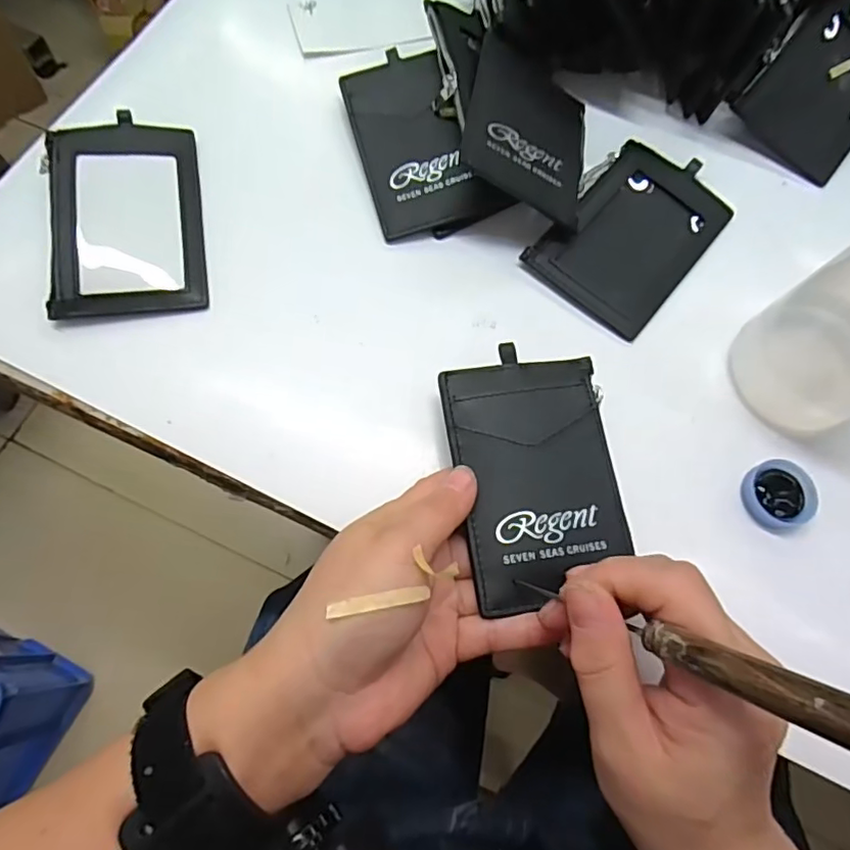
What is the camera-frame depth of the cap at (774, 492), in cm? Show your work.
Edge pixels: (740, 496), (817, 496)
Real size across the line of sight ~ 3.6 cm
Size in the image = 817 - 740 = 77 px
Focal length ~ 580 px
Depth = focal length * real size / size in the image = 580 * 3.6 / 77 = 27.1 cm
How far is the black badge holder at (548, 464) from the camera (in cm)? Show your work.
Edge pixels: (506, 343), (556, 592)
Real size across the line of sight ~ 11.1 cm
Size in the image = sqrt((556 - 506)**2 + (592 - 343)**2) = 254 px
Depth = focal length * real size / size in the image = 580 * 11.1 / 254 = 25.3 cm
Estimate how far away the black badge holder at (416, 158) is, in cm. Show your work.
Edge pixels: (388, 51), (473, 222)
Real size across the line of sight ~ 10.8 cm
Size in the image = sqrt((473 - 388)**2 + (222 - 51)**2) = 191 px
Depth = focal length * real size / size in the image = 580 * 10.8 / 191 = 32.8 cm
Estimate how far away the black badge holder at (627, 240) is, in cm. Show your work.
Edge pixels: (695, 158), (574, 306)
Real size across the line of sight ~ 10.5 cm
Size in the image = sqrt((695 - 574)**2 + (306 - 158)**2) = 191 px
Depth = focal length * real size / size in the image = 580 * 10.5 / 191 = 31.9 cm
